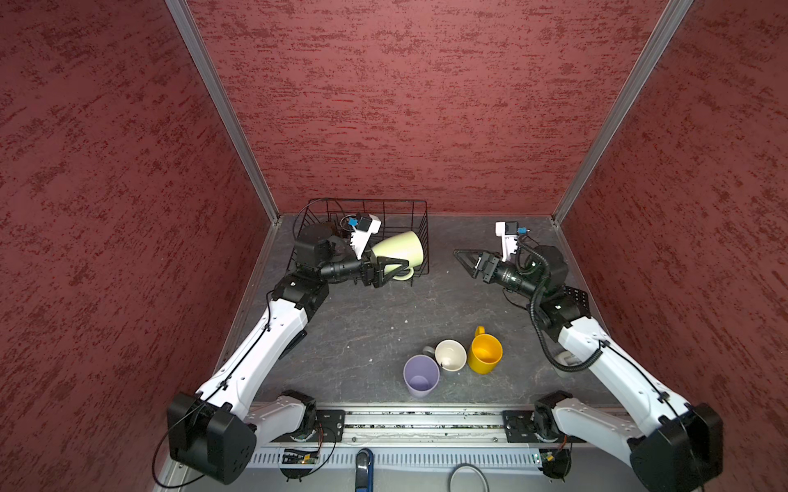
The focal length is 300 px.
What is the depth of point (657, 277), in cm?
79.6
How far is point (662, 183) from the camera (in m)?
0.78
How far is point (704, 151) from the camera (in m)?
0.67
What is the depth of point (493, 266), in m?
0.64
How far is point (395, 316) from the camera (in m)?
0.95
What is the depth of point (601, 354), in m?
0.47
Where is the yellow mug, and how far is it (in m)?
(485, 352), 0.864 m
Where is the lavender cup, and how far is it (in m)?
(421, 374), 0.831 m
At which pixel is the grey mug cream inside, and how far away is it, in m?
(452, 354), 0.859 m
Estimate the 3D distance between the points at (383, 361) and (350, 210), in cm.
63.9
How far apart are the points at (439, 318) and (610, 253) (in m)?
0.60
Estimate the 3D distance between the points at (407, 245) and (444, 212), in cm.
63.2
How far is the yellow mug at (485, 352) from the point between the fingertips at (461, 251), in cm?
34.1
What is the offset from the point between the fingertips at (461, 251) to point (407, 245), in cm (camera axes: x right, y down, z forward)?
-13.3, -1.5, -6.2
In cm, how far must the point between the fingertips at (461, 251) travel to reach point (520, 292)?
16.3
